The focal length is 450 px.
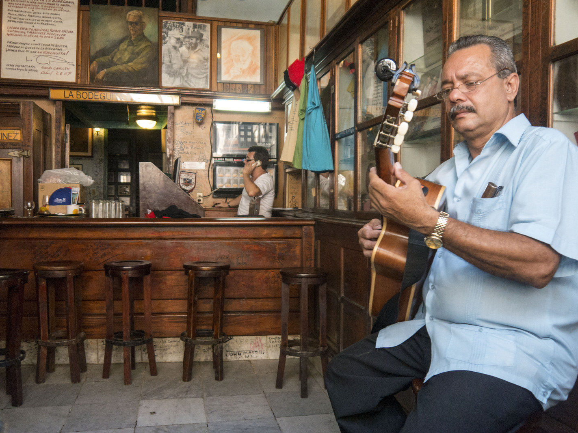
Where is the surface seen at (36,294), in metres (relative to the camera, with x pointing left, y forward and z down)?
(1.88, 3.38, 0.58)

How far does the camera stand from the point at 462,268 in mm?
1336

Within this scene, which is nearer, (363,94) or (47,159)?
(363,94)

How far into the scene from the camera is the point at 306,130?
12.6ft

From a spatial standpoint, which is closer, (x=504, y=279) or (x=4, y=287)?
(x=504, y=279)

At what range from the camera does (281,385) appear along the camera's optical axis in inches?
121

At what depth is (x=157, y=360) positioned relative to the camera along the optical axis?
359 centimetres

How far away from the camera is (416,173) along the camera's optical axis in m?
2.54

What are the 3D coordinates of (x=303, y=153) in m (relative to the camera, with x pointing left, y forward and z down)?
(-0.12, 3.87, -0.54)

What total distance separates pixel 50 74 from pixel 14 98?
57 cm

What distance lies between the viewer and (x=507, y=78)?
4.64 feet

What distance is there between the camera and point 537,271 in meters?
1.12

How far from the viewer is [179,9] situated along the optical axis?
6.40m

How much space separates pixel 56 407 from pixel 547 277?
109 inches

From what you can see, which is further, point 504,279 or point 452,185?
point 452,185

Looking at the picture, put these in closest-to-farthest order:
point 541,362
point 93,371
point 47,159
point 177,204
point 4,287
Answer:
1. point 541,362
2. point 4,287
3. point 93,371
4. point 177,204
5. point 47,159

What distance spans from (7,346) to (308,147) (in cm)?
256

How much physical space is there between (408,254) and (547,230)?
0.47 metres

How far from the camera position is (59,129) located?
594cm

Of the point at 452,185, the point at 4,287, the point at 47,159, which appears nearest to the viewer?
the point at 452,185

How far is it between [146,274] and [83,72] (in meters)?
3.93

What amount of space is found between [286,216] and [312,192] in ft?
1.73

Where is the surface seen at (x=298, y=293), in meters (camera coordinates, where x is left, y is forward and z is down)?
(-0.08, 3.70, 0.63)
